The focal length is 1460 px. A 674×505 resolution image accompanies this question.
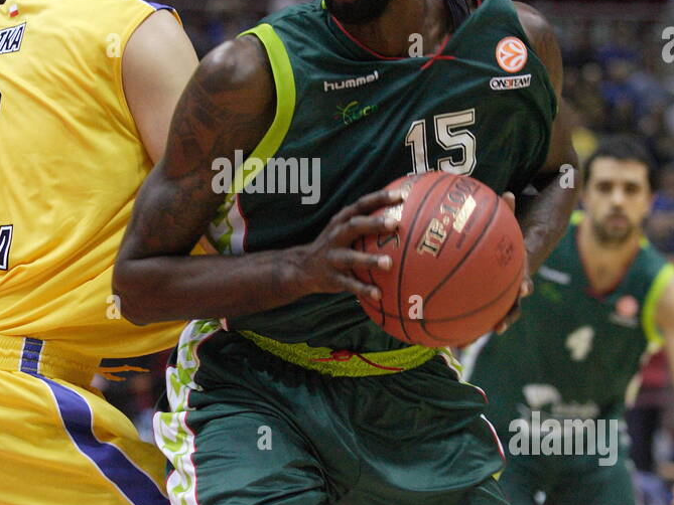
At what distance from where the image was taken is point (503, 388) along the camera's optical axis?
5.66m

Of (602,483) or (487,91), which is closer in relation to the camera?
(487,91)

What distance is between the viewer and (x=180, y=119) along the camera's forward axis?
2.88 meters

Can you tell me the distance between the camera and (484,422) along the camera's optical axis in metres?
3.31

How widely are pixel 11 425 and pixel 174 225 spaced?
56 centimetres

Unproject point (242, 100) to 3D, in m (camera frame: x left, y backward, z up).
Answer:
(0.19, -2.87, 0.30)

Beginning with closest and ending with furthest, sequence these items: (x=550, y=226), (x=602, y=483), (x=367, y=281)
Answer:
1. (x=367, y=281)
2. (x=550, y=226)
3. (x=602, y=483)

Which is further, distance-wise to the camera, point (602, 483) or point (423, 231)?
point (602, 483)

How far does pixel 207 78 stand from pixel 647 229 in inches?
413

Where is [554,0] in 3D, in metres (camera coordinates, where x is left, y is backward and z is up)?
(-2.60, -17.58, 3.02)

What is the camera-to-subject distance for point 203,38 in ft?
42.0

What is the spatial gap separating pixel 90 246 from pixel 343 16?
75cm

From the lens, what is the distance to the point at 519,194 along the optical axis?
136 inches

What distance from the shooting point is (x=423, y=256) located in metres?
2.74

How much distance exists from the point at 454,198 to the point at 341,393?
57 cm

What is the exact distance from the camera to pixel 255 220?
9.99ft

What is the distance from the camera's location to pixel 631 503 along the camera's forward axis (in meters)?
5.53

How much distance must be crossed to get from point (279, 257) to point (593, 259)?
3.07 metres

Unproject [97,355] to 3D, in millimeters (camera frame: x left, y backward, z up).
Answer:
(535, -3243, -231)

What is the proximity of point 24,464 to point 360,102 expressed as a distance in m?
1.03

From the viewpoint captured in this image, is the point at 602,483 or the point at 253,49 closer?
the point at 253,49

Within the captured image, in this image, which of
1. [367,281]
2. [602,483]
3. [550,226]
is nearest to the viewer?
[367,281]

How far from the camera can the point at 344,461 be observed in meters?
3.07
